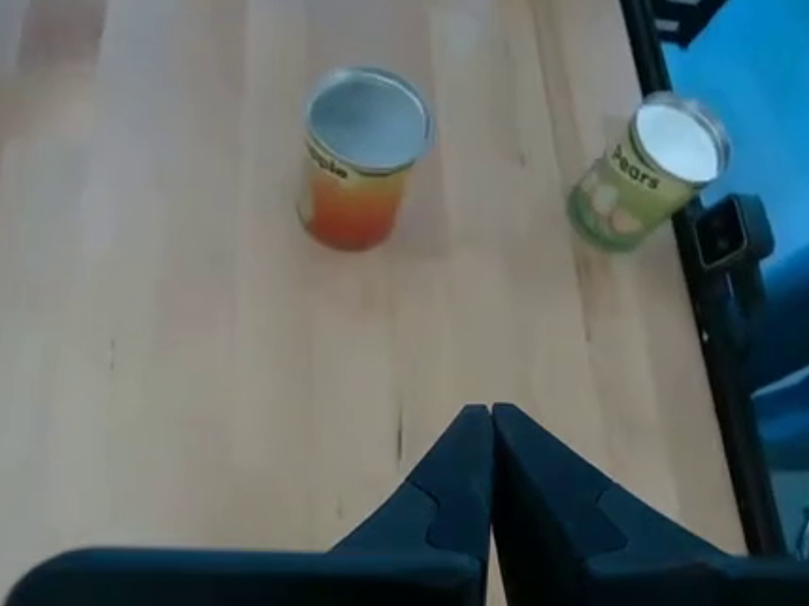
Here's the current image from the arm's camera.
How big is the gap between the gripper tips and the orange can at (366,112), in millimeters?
about 263 mm
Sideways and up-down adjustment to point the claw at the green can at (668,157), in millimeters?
right by 136 mm; up by 23 mm
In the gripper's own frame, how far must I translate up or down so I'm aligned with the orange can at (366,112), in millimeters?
up by 50 mm
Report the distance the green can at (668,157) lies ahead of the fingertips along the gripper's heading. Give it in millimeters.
about 288 mm
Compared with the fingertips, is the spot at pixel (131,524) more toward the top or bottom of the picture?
bottom
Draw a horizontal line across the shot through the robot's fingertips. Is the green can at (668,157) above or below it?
above
